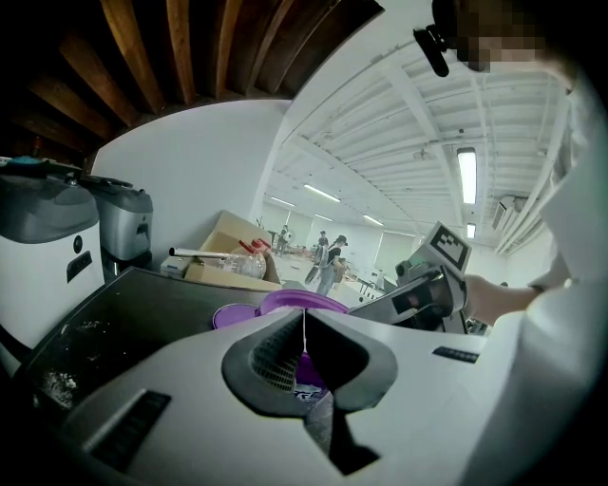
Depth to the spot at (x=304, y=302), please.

I'd estimate 26 centimetres.

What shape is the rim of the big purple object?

Round.

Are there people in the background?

Yes, there are.

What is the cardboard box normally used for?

It is normally used for storing or carrying things.

